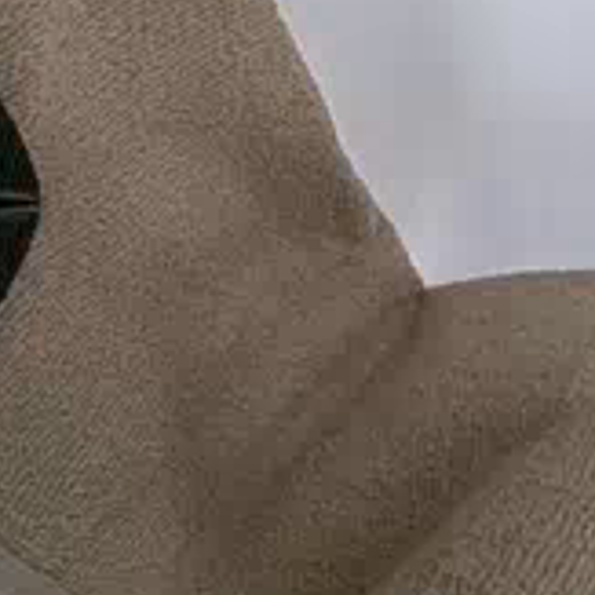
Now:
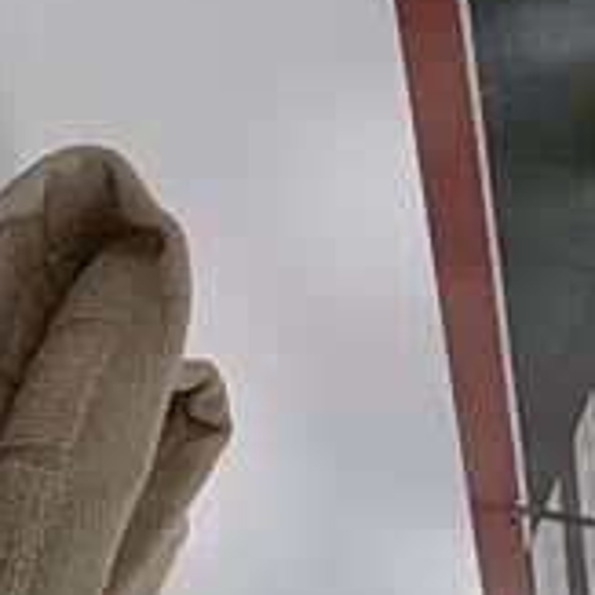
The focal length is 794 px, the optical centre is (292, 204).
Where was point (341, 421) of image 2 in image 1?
[547, 94]
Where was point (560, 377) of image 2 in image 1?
out of view
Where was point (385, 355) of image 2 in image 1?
out of view
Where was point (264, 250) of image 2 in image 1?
out of view
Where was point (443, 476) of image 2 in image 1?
out of view
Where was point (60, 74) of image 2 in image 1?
out of view
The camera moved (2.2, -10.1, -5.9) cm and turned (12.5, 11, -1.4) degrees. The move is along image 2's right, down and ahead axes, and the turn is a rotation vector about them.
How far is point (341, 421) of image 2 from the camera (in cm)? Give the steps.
Match in image 1: (547, 94)
Lens distortion: small
With the camera's turn undone = (547, 94) rotated by (-12.5, -11, 1.4) degrees = (386, 274)
Parallax in y = 274 - 421 = -147 px
Pixels from centre = 274 - 204 = 70 px
Depth = (focal length * move down - pixels from centre * move ahead) / parallax = (794 * (-10.1) - 70 * (-5.9)) / (-147) = (-8019.4 - (-413)) / (-147) = -7606.4 / (-147) = 51.7 cm
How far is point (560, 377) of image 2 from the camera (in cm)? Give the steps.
Match in image 1: out of view, so can't triangulate
Estimated depth: about 431.9 cm
